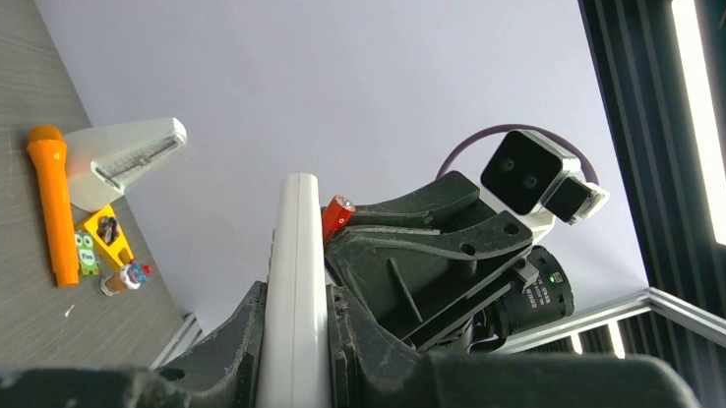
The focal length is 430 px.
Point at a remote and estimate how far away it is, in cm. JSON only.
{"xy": [298, 243], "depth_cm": 13.7}
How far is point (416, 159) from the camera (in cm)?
83.9
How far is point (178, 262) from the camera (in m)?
0.893
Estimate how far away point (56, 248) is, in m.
0.567
